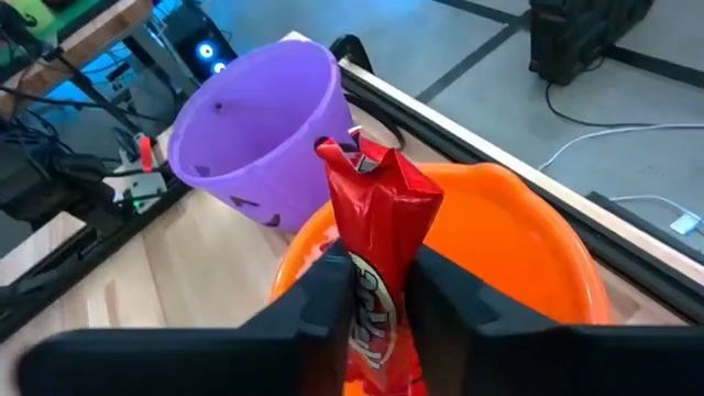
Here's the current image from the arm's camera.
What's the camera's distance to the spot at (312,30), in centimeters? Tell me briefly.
The spot at (312,30) is at a depth of 240.1 centimeters.
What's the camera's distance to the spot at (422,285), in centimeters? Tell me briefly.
The spot at (422,285) is at a depth of 8.4 centimeters.
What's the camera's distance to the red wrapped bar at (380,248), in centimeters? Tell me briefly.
The red wrapped bar at (380,248) is at a depth of 8.5 centimeters.
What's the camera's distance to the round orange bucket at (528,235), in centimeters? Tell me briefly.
The round orange bucket at (528,235) is at a depth of 19.1 centimeters.
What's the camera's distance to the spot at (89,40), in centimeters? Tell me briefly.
The spot at (89,40) is at a depth of 118.9 centimeters.
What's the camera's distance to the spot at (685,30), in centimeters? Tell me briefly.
The spot at (685,30) is at a depth of 134.4 centimeters.
